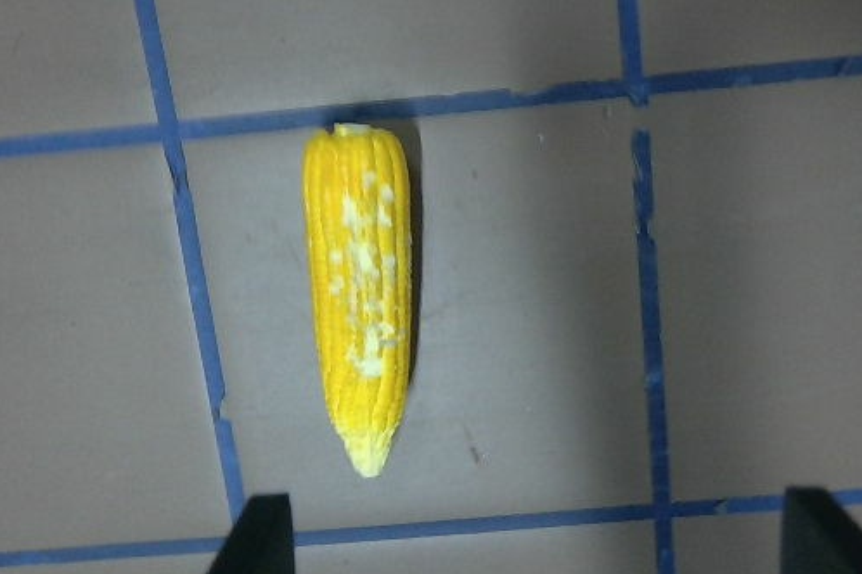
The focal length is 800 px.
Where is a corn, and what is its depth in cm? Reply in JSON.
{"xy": [353, 166], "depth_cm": 36.7}
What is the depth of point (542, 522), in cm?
45.5
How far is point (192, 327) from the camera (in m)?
0.43
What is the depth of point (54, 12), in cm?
39.7
